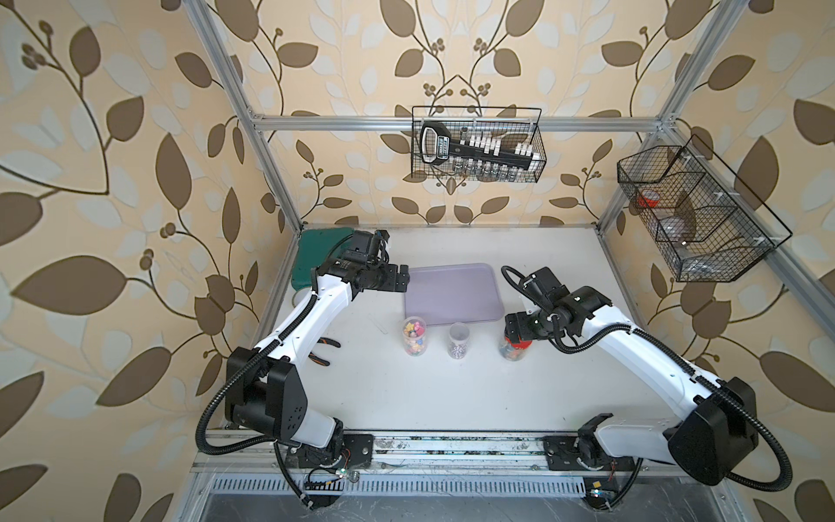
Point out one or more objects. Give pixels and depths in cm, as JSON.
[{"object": "clear jar colourful candies", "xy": [414, 328], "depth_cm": 86.7}, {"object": "clear jar dark beads", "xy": [458, 335], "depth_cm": 86.5}, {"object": "black socket set rail", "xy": [473, 156], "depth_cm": 86.8}]
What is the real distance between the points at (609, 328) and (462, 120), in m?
0.681
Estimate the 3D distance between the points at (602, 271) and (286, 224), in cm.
115.1
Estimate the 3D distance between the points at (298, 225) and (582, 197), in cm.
107.5
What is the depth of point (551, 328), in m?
0.645
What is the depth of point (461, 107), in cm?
91.5
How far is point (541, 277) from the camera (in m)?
0.638
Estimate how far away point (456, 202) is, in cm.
118.3
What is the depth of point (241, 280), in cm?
92.5
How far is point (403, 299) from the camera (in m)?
1.011
